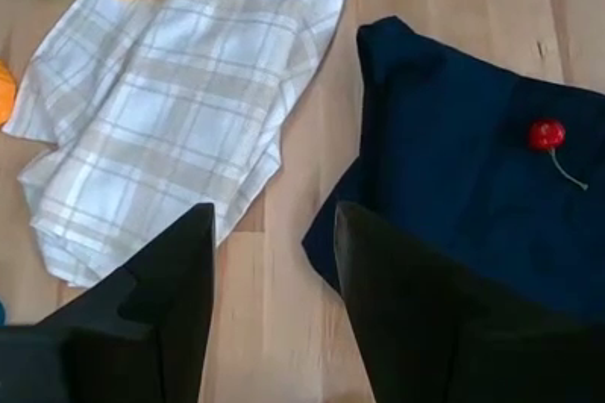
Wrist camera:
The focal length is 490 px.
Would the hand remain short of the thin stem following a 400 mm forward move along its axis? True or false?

false

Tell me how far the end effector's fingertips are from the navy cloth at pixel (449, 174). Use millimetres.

about 269 mm

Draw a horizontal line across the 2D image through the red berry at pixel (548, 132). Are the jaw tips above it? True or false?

false

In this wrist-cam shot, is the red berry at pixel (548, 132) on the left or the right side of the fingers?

right

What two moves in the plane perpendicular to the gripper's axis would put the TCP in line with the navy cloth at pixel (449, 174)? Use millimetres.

right by 137 mm and down by 88 mm

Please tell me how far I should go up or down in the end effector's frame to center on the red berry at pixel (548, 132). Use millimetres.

down by 58 mm

